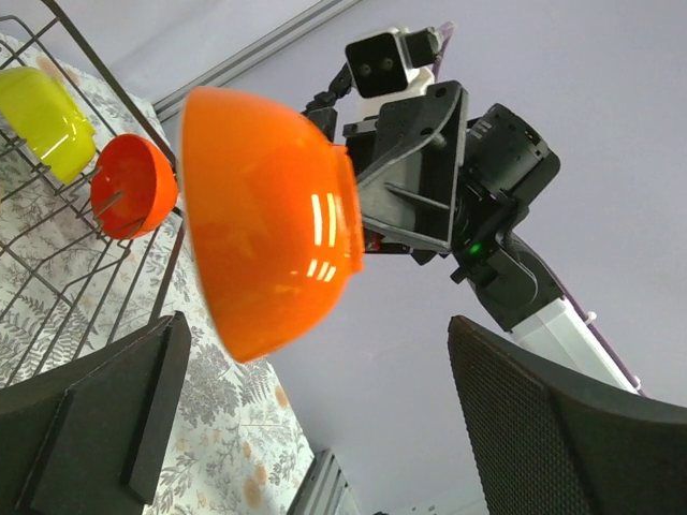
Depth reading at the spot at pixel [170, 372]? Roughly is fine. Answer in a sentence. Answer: From where the picture was taken, the spot at pixel [170, 372] is about 13 cm away.
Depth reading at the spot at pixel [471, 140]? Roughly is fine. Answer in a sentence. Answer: From where the picture was taken, the spot at pixel [471, 140] is about 35 cm away.
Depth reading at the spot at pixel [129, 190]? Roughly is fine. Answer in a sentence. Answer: From where the picture was taken, the spot at pixel [129, 190] is about 46 cm away.
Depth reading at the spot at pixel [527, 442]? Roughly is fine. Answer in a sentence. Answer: From where the picture was taken, the spot at pixel [527, 442] is about 9 cm away.
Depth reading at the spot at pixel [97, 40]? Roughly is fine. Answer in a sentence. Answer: From where the picture was taken, the spot at pixel [97, 40] is about 63 cm away.
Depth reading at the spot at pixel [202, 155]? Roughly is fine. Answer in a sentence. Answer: From where the picture was taken, the spot at pixel [202, 155] is about 15 cm away.
